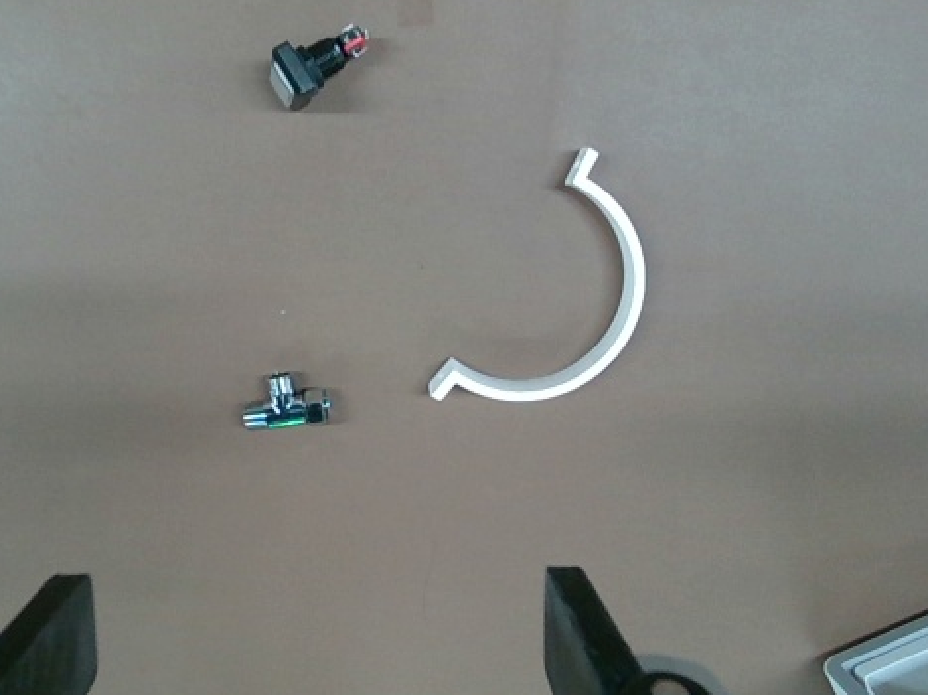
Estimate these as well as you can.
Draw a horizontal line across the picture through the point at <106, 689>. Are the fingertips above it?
yes

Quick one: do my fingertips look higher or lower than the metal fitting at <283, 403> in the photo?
lower

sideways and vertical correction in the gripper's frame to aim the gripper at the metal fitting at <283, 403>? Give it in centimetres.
5.1 to the left, 4.1 down

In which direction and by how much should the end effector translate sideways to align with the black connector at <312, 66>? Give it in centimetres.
2.6 to the left

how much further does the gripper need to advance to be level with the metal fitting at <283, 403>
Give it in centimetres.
35.8

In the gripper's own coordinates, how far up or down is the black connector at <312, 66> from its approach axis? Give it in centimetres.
17.7 up

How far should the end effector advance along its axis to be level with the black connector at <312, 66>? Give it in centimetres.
32.0

